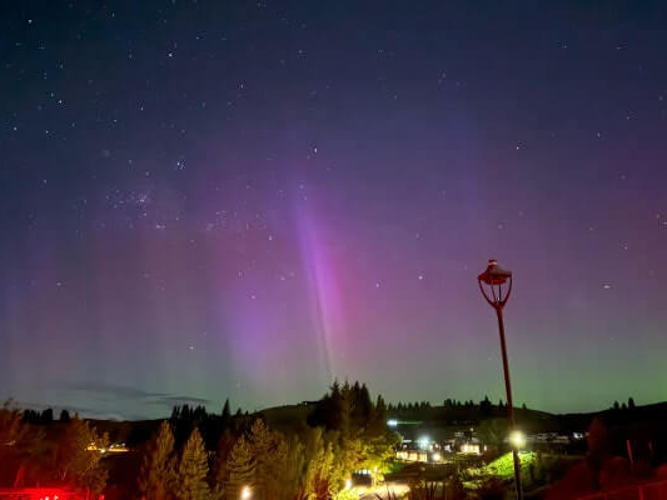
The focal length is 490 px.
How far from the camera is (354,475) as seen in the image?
48.3 meters

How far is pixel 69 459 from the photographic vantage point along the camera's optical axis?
178 ft

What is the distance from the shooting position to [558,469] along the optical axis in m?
37.3

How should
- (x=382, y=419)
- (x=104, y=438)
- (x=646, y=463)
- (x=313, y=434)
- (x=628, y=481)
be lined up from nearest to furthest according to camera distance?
(x=628, y=481)
(x=646, y=463)
(x=313, y=434)
(x=104, y=438)
(x=382, y=419)

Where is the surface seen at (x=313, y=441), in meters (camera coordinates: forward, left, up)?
(43.11, 1.74, -16.99)

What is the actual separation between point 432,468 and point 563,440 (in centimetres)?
2226

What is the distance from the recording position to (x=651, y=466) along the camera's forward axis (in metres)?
24.3

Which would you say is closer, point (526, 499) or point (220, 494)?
point (526, 499)

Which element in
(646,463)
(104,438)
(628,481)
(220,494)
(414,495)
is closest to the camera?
(414,495)

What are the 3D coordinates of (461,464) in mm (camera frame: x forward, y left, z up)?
(54822, -14341, -24244)

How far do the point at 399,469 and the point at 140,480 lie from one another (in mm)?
43782

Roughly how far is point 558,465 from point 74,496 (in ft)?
122

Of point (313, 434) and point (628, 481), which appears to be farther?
point (313, 434)

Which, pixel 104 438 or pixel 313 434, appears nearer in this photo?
pixel 313 434

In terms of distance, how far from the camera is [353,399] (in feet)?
222

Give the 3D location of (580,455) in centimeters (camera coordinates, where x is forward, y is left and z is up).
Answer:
(4200, -2130, -1789)

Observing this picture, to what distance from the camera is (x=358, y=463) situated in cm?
5736

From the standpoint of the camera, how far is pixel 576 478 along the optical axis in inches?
1071

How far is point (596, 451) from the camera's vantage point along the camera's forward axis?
112ft

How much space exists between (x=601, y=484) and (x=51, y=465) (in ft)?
196

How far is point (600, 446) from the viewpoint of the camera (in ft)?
113

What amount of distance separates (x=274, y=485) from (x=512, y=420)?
31671mm

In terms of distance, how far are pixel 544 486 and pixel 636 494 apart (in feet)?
63.3
